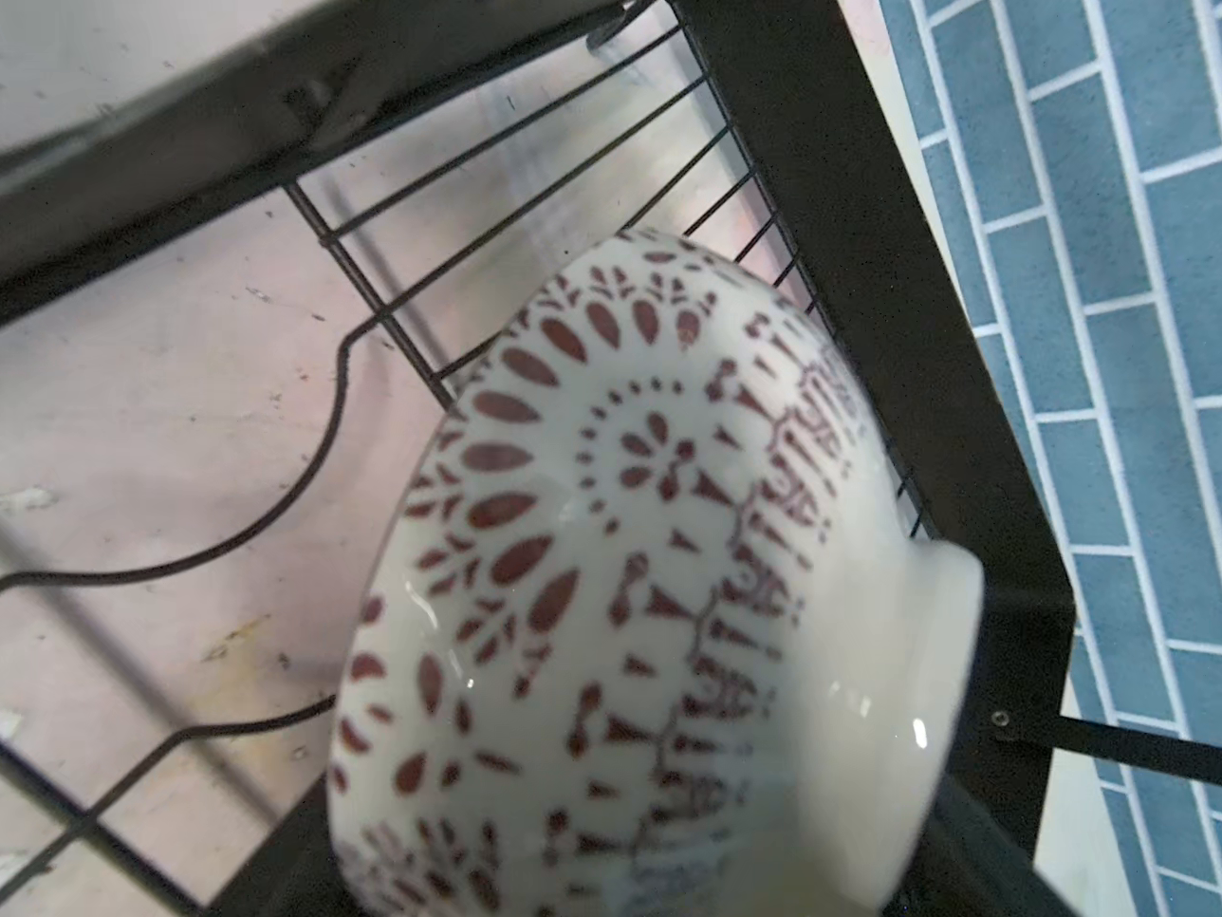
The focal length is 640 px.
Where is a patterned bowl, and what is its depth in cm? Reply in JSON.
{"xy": [655, 679], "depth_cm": 6.3}
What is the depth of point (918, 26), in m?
0.405
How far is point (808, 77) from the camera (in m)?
0.215
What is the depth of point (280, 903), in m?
0.065
